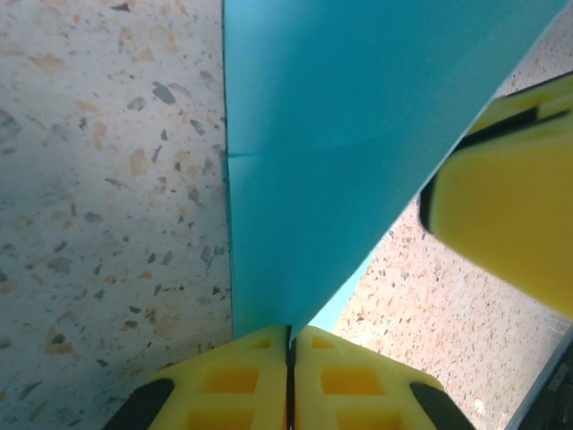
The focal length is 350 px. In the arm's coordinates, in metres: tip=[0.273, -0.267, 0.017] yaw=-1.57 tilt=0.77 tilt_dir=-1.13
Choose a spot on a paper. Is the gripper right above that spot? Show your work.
Paper: at (340, 134)
Where the gripper would land: (273, 331)
Offset right in the image ≈ 0.022 m
Offset up in the image ≈ 0.055 m
Image right, in the arm's axes = (cos(yaw), sin(yaw)) = (cos(-1.57), sin(-1.57)) = (0.001, -1.000)
Image up, in the arm's axes = (-sin(yaw), cos(yaw)) = (1.000, 0.001)
Move = offset right * image right + offset up * image up = 0.022 * (0.001, -1.000) + 0.055 * (1.000, 0.001) = (0.055, -0.022) m
Goal = tip + move = (0.273, -0.267) + (0.055, -0.022) = (0.328, -0.289) m
Distance to move = sqrt(0.055^2 + (-0.022)^2) = 0.059 m
Lined up (within 0.02 m)? 0.059 >= 0.02, so no
